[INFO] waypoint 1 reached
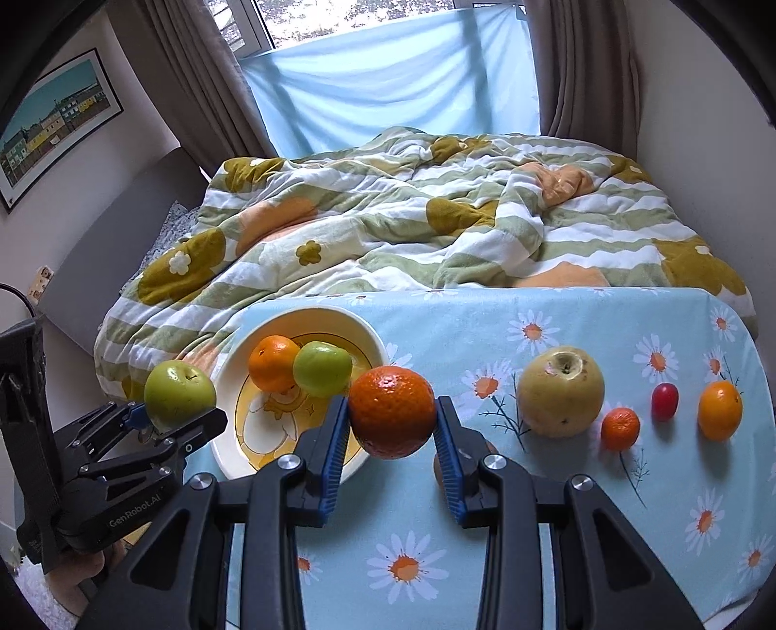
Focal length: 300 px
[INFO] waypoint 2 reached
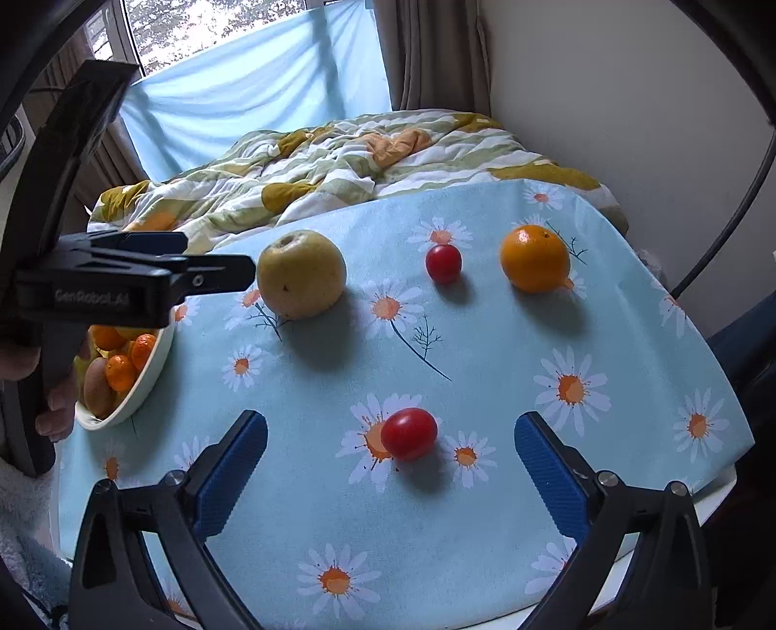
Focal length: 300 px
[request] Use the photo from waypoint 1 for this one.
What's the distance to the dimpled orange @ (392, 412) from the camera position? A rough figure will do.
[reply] 4 in
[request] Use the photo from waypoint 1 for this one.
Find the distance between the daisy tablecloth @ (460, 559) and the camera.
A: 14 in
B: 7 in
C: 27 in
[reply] B
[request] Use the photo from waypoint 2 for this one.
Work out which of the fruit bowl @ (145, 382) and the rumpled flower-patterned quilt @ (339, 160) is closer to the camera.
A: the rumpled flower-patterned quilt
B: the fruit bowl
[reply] B
